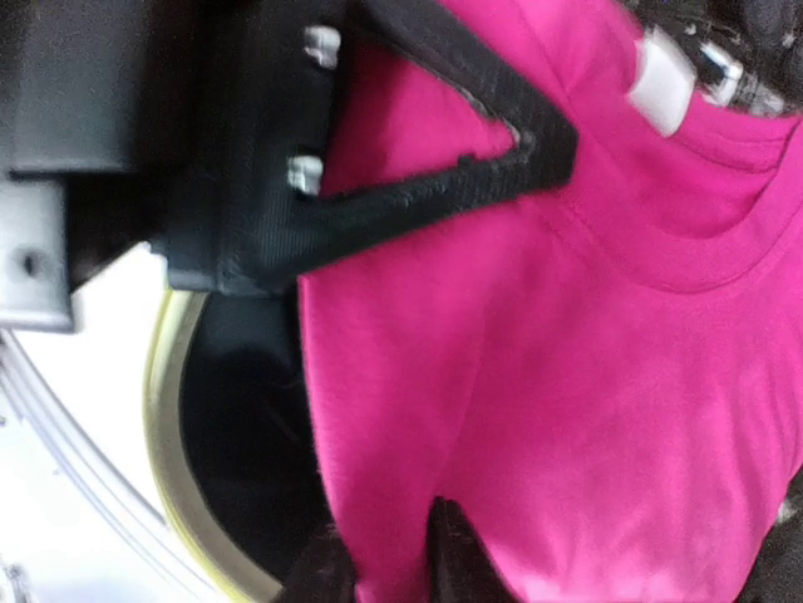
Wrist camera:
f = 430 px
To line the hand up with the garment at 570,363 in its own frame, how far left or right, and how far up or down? 4.8 centimetres to the right, then 2.4 centimetres up
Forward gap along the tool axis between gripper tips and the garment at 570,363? about 3.0 centimetres
